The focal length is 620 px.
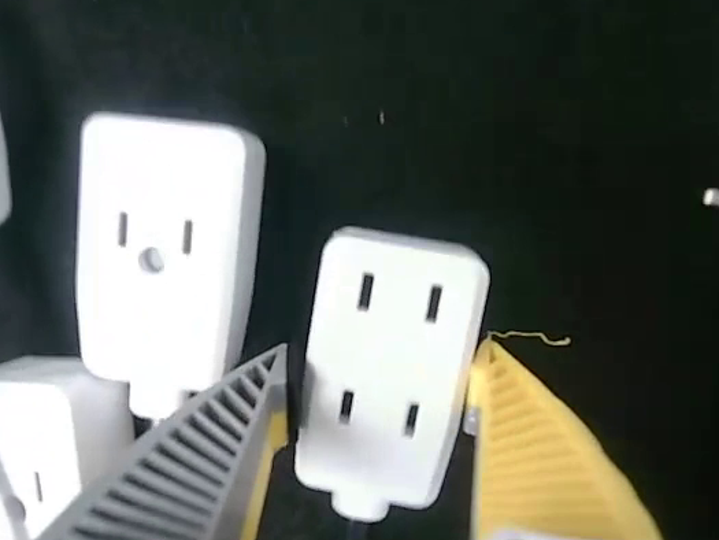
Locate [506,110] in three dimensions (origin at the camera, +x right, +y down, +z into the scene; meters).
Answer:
(0.028, -0.030, 0.121)

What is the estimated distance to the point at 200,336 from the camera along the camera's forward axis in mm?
111

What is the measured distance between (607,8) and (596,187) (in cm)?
3.2

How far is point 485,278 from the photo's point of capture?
0.362 feet

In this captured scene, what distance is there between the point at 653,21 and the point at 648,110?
1.6 cm

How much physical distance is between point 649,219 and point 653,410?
0.125ft

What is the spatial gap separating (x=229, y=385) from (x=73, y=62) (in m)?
0.071

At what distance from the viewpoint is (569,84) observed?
0.393 feet

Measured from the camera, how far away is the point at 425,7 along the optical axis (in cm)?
11.8

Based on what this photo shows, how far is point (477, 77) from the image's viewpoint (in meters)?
0.120

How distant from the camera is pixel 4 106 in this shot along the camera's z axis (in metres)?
0.122

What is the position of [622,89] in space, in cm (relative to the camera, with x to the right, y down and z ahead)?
(4.9, -3.4, 12.0)

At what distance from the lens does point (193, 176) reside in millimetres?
105

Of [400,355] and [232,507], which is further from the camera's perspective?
[400,355]

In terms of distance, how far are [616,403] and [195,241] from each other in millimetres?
89

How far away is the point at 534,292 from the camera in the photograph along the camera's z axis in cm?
12.6

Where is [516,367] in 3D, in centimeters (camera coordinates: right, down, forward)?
(2.8, 1.7, 11.2)

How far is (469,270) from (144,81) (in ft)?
0.238

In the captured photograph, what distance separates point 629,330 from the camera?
0.126 metres

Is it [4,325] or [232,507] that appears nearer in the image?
[232,507]

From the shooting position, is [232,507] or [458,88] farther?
[458,88]
